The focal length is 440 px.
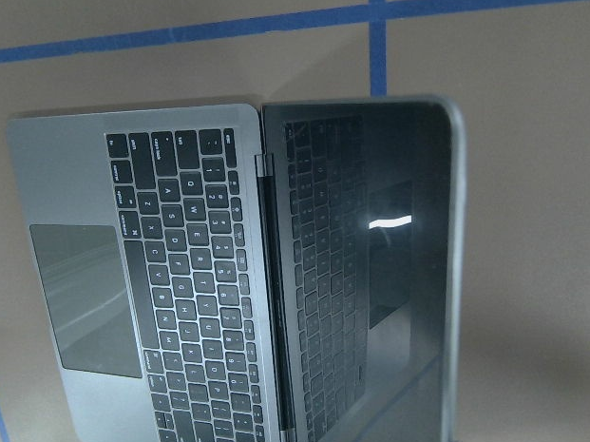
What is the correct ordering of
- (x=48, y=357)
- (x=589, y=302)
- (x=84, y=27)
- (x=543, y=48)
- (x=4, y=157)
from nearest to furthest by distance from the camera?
(x=543, y=48) → (x=589, y=302) → (x=84, y=27) → (x=4, y=157) → (x=48, y=357)

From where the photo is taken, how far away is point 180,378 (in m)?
0.366

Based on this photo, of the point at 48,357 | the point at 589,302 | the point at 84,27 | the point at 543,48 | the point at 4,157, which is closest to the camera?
the point at 543,48

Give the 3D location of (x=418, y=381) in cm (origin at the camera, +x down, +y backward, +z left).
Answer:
(11.6, -31.7, -8.9)

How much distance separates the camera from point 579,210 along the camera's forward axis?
0.259 metres

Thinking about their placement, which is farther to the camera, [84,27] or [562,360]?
[84,27]

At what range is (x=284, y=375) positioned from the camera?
345 millimetres

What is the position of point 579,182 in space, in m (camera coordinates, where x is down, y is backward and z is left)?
(-0.023, -0.255, -0.165)

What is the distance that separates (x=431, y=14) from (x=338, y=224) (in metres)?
0.139

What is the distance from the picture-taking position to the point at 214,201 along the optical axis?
31.6 cm

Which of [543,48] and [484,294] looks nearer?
[543,48]

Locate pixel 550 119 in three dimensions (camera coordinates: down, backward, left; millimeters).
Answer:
(-58, -250, -146)

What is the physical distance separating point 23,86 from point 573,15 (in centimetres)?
37.4

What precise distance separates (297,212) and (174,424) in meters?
0.224

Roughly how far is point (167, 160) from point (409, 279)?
189 millimetres

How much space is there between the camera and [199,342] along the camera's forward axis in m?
0.352

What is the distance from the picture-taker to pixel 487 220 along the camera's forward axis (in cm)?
27.5

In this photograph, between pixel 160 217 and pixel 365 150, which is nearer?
pixel 365 150

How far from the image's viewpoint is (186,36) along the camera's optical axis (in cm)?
29.5

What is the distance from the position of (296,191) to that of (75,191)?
7.10 inches

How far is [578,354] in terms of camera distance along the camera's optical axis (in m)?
0.282

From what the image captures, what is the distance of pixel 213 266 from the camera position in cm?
33.0

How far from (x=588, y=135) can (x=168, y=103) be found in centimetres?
26.5
